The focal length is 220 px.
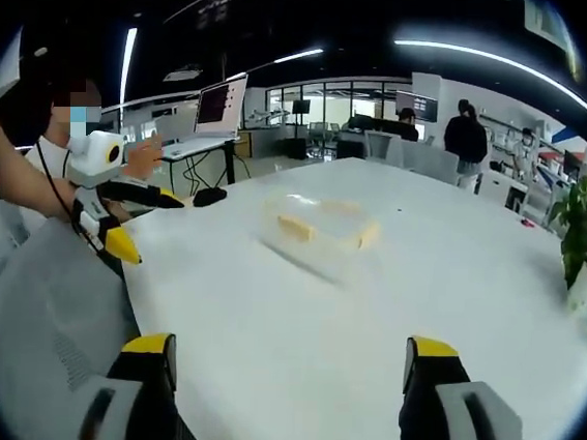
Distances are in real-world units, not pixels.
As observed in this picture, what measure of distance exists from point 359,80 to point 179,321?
627.2cm

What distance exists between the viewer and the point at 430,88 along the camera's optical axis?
364.1 centimetres

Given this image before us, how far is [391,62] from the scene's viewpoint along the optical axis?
3732 mm

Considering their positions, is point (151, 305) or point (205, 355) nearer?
point (205, 355)

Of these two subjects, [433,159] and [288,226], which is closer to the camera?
[288,226]

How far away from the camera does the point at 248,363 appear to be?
0.595 feet

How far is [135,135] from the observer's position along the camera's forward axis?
383.7 cm

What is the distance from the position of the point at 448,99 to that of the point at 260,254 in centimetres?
542.9

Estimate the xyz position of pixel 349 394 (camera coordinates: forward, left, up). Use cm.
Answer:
(14.9, -5.4, -16.0)

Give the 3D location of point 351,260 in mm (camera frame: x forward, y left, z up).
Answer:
(342, -94, -65)

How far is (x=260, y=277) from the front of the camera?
303mm

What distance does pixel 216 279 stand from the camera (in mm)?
297

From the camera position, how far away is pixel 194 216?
48.7 centimetres

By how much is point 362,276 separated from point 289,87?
636.8 centimetres

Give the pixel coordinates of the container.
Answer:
(321, 226)

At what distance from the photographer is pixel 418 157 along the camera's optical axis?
106.2 cm

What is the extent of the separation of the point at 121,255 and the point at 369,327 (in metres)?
0.287

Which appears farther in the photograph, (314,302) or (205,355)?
(314,302)
